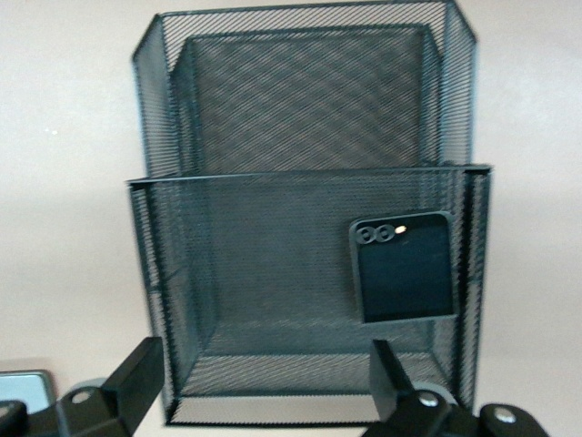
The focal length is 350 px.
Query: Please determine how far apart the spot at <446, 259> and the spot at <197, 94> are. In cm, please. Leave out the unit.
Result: 29.1
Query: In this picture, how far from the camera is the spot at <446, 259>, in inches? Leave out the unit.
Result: 10.0
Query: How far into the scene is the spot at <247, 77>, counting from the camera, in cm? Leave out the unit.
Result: 36.7
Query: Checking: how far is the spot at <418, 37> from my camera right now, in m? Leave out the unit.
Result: 0.352
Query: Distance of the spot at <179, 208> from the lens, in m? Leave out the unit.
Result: 0.321
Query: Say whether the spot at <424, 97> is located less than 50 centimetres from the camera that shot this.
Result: yes
